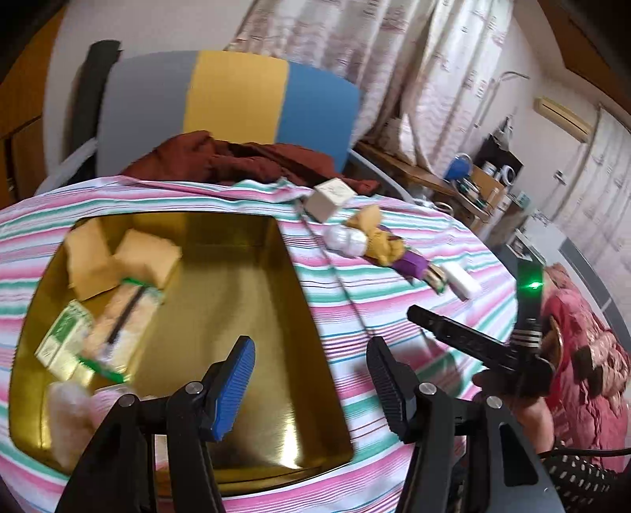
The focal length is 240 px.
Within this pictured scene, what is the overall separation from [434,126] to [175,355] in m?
1.72

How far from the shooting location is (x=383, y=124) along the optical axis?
1.17 metres

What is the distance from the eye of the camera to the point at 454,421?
6.0cm

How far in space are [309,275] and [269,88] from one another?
0.86 metres

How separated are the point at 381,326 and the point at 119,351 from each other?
0.919 ft

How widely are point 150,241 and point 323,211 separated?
0.28 metres

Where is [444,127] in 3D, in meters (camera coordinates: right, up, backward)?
(0.923, 1.020, -1.250)

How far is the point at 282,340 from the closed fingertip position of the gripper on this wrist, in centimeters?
11.1

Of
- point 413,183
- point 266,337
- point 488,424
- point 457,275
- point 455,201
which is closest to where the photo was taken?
point 488,424

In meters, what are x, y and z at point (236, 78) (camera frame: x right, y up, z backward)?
(-0.279, 0.743, -0.657)

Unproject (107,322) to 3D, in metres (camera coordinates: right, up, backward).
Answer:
(-0.181, -0.042, -0.158)

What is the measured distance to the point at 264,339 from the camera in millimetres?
229

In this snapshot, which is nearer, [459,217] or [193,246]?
[193,246]

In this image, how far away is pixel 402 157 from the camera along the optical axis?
1178 mm

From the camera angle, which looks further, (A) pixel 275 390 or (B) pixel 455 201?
(B) pixel 455 201

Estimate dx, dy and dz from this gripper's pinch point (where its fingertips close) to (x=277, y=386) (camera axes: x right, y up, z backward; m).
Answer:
(-0.029, -0.063, -0.068)

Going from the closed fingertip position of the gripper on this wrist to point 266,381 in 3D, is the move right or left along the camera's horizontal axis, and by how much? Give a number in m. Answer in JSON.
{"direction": "left", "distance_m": 0.039}

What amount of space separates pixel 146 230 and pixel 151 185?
18.4 cm

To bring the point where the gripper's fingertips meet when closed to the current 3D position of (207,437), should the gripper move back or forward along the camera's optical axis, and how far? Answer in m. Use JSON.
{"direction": "back", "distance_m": 0.071}

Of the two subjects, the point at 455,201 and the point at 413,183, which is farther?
the point at 455,201

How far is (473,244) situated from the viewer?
0.68m

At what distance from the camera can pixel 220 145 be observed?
54.4 centimetres

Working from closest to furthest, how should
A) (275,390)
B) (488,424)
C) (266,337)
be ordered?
(488,424) → (275,390) → (266,337)

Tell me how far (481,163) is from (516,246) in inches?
39.15

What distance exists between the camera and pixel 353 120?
3.142ft

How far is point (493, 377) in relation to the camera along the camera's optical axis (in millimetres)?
150

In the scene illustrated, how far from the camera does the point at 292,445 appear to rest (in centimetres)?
16.2
